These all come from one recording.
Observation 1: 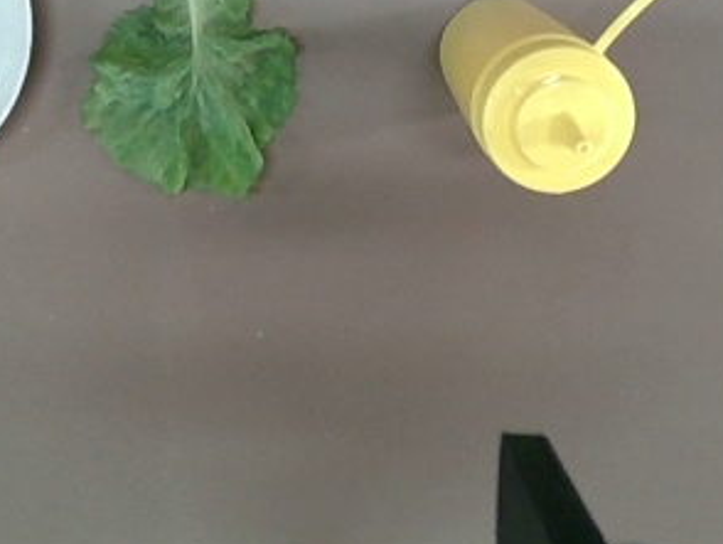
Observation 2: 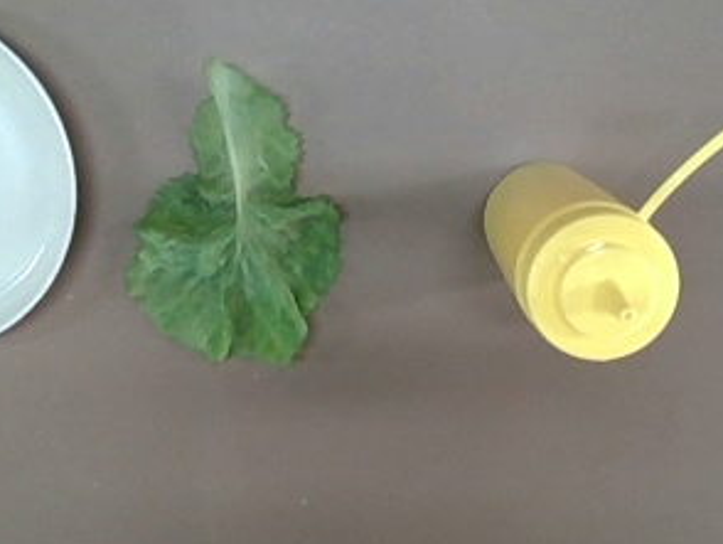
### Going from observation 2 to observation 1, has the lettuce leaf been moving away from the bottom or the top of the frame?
the bottom

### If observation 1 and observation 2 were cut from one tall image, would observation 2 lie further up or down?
up

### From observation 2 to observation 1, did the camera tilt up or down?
down

